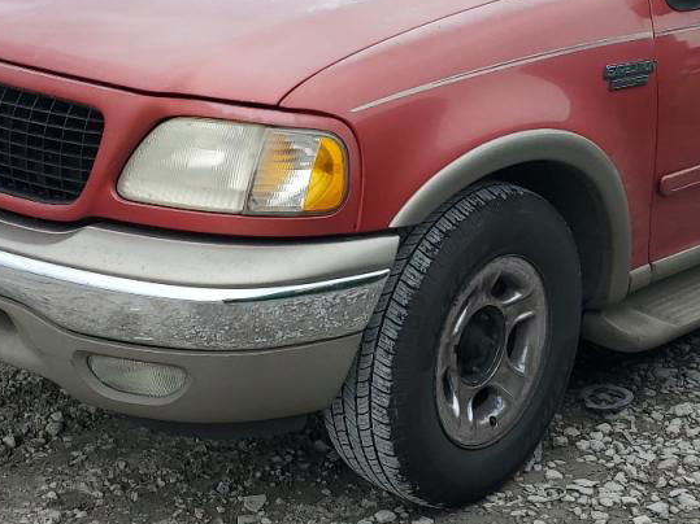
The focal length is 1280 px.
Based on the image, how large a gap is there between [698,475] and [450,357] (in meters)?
0.94

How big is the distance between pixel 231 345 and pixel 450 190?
61 cm

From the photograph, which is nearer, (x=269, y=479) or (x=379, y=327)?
(x=379, y=327)

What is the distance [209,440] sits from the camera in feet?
9.96

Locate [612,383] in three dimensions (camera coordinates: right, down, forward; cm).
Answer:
(84, 39, 408)

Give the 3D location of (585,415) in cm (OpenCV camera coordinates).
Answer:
(71, 46, 386)

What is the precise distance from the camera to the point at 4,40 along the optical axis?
9.68 feet

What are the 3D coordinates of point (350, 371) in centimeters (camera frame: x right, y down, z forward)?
(0, 25, 290)

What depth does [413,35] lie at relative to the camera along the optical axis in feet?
9.40

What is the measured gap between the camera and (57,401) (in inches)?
149

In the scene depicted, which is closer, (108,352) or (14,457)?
(108,352)

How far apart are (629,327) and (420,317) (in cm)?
90

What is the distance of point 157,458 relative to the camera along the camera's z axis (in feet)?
11.5

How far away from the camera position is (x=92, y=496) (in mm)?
3309

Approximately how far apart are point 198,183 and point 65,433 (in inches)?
48.2

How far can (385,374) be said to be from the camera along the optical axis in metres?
2.89

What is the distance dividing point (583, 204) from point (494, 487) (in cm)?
77

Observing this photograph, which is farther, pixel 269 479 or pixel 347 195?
pixel 269 479

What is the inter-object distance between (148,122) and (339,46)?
0.45 metres

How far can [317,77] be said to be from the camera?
269 centimetres

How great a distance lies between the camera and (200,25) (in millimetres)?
2890
